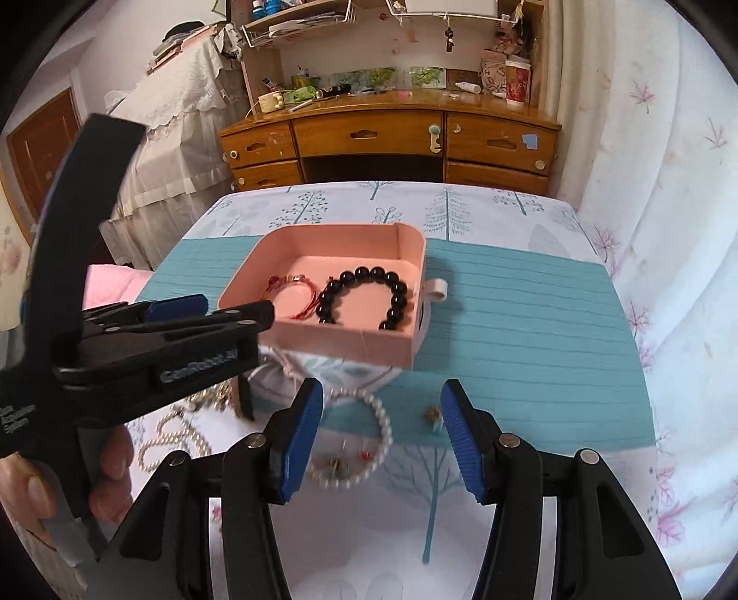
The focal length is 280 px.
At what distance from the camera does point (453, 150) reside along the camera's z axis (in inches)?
28.55

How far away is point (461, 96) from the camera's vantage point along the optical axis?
29.72 inches

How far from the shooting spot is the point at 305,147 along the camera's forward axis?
0.818m

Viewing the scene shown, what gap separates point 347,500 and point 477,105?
0.956 metres

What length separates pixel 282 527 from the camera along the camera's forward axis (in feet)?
0.494

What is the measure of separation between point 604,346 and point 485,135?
0.718 meters

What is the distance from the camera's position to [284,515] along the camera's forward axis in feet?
0.513

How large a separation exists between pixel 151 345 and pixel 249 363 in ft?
0.141

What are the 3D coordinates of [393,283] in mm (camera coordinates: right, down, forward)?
(12, -33, 264)

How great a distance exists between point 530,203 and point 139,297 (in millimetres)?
629

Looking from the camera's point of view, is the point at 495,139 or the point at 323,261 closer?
the point at 323,261

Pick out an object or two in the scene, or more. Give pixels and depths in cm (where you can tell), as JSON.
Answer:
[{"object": "red string bracelet", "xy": [295, 295]}, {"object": "black bead bracelet", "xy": [365, 298]}, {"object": "white pearl bracelet", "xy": [369, 444]}, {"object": "pink box", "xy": [342, 343], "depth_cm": 21.1}]

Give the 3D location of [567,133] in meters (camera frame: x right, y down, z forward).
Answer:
(0.534, -0.529, 0.550)

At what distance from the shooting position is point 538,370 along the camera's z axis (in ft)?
0.690

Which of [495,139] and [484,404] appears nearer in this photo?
[484,404]

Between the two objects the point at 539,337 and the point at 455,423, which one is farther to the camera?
the point at 539,337

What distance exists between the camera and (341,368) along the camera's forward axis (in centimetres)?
22.9

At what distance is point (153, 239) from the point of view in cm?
113.9
